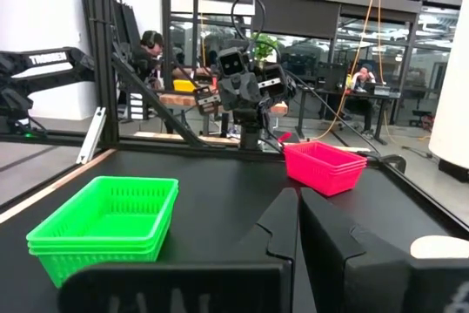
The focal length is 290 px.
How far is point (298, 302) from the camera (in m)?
0.304
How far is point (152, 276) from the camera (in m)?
0.034
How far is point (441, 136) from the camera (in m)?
0.303
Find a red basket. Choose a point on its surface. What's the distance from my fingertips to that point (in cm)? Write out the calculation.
Where the fingertips would meet: pixel (305, 205), depth ≈ 10.9 cm
Red basket: pixel (325, 166), depth ≈ 55.8 cm
Ahead = object depth - fingertip depth = 55.8 - 10.9 = 44.9 cm
Right of the fingertips ≈ 8.4 cm
Down from the fingertips ≈ 0.2 cm
Straight-line distance = √(ahead² + right² + down²) = √(44.9² + 8.4² + 0.2²) = 45.7 cm
